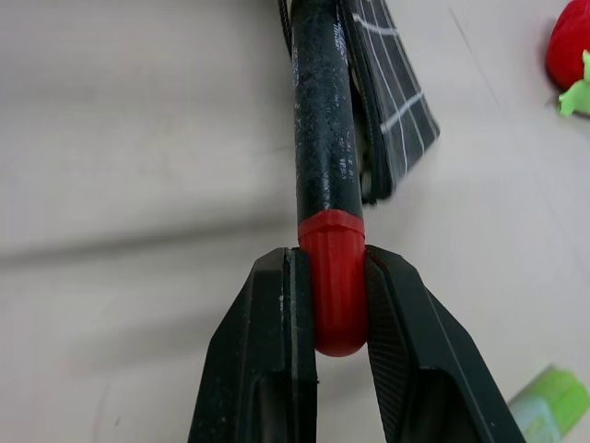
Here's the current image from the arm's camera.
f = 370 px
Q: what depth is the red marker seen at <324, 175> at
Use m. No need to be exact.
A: The depth is 0.10 m.
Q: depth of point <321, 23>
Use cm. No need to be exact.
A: Its depth is about 12 cm.
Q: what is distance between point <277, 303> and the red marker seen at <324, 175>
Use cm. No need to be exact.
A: Roughly 4 cm in a straight line.
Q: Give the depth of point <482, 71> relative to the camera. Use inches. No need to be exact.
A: Approximately 12 in.
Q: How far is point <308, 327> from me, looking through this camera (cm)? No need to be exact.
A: 7 cm.
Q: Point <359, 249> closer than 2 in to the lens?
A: nope
